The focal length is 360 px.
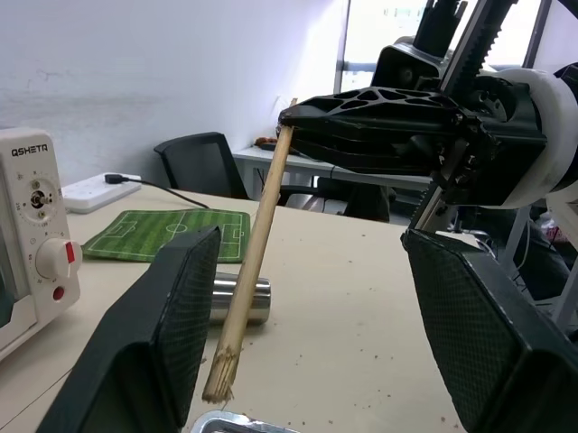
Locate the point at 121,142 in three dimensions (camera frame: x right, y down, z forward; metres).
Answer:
(-0.419, -0.188, 0.891)

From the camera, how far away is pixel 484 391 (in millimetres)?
65

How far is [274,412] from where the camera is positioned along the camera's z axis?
0.905 ft

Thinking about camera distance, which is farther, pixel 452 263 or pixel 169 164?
pixel 169 164

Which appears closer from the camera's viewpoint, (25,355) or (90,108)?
(25,355)

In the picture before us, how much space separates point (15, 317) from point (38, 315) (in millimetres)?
21

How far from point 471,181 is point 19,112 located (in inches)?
31.04

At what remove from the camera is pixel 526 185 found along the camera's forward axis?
14.8cm

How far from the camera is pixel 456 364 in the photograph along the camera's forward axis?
0.074 m

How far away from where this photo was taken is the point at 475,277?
0.228 feet

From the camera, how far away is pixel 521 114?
141 millimetres

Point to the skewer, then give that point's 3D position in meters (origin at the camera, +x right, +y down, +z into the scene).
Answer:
(254,261), at (-0.009, 0.011, 0.091)

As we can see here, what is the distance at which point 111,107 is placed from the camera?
0.846 meters

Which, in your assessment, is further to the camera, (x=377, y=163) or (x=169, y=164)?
(x=169, y=164)

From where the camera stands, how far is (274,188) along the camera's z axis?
111 mm

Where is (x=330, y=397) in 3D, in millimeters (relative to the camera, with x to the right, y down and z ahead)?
(36, 150, 293)

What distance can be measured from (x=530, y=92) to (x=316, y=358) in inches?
10.86

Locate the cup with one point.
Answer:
(259, 301)

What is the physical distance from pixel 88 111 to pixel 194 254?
865mm
